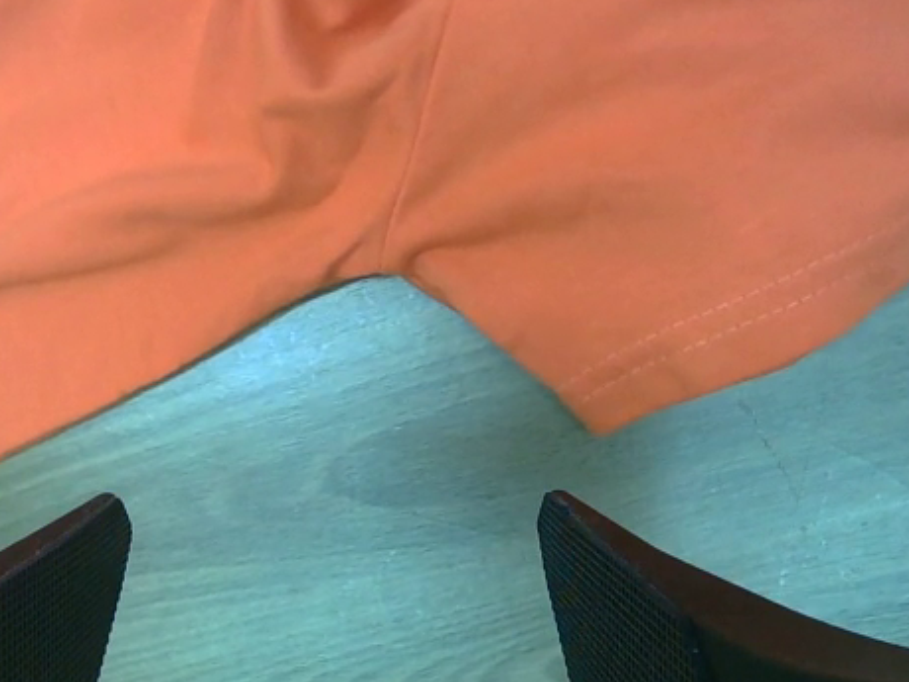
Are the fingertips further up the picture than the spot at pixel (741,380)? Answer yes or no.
No
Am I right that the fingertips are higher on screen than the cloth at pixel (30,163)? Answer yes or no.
No
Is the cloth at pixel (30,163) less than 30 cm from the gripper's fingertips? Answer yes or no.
Yes
